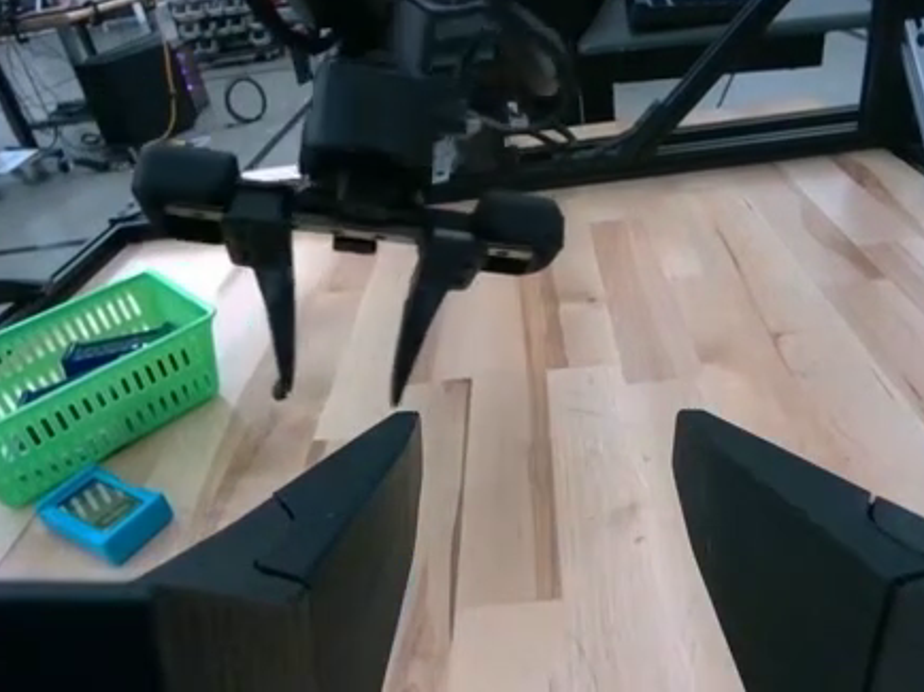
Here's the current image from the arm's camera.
Checking alignment with the green basket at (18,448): does the arm go left or right?
(a) left
(b) right
a
Determine the axial distance between the fingertips and the green basket.
(a) 4.4 inches
(b) 8.2 inches
b
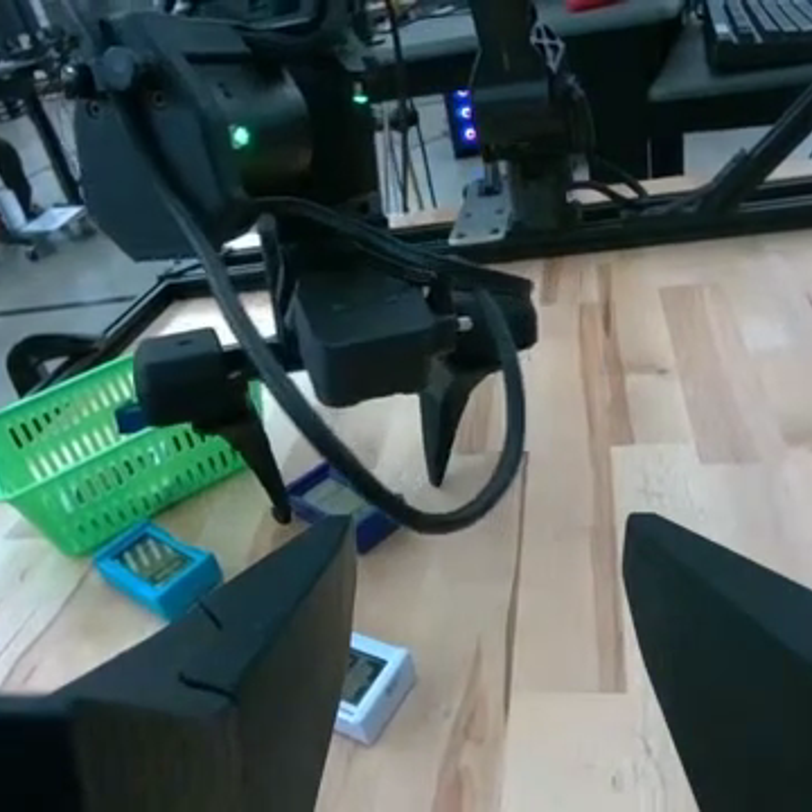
Checking alignment with the green basket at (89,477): does the arm go left or right?
(a) left
(b) right
a
Determine the axial distance between the fingertips and the green basket.
(a) 6.0 inches
(b) 3.7 inches
(c) 9.7 inches
c
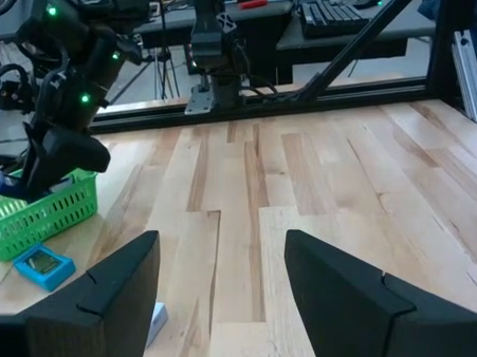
Checking alignment with the green basket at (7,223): does the arm go left or right?
(a) left
(b) right
a
Determine the axial distance between the fingertips and the green basket.
(a) 9.2 inches
(b) 17.0 inches
(c) 31.4 inches
a
